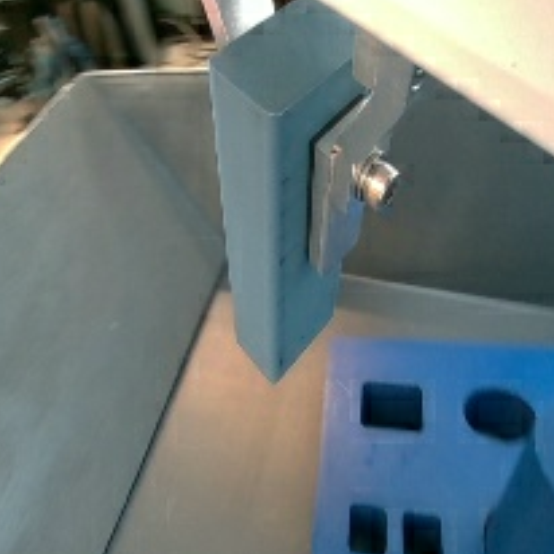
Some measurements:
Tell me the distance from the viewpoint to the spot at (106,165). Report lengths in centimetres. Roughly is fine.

42

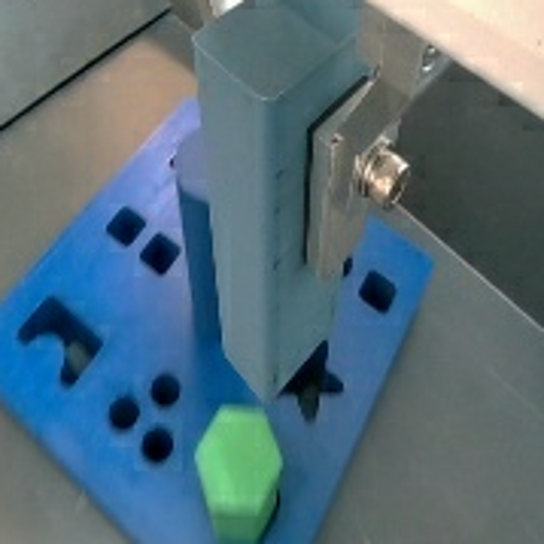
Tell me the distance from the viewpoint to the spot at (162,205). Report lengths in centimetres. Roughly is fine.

35

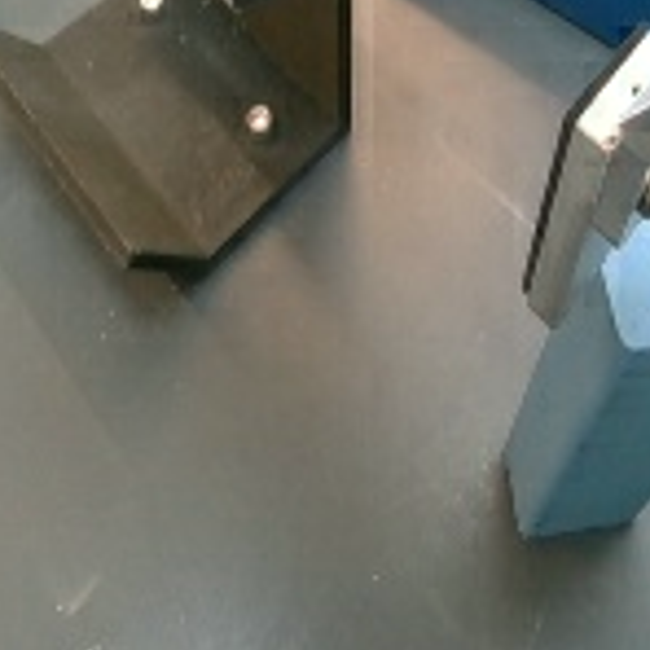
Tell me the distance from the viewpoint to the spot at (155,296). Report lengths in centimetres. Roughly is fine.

26

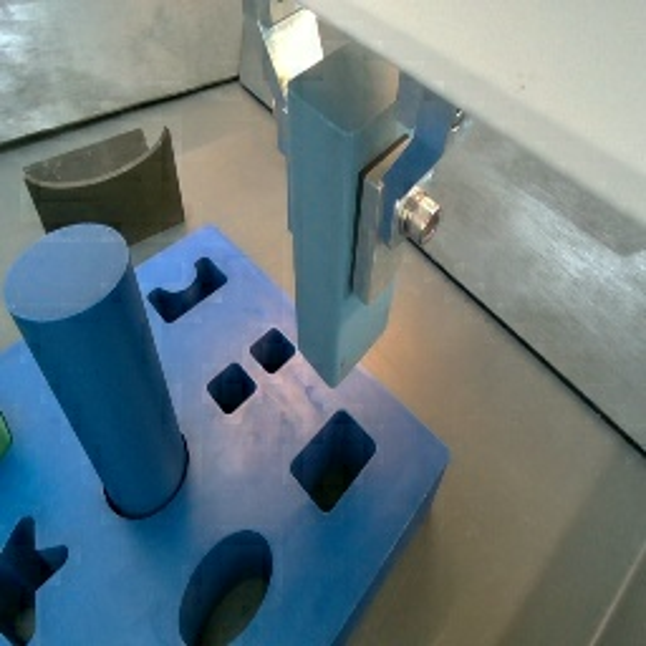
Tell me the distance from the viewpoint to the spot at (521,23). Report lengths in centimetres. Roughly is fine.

7

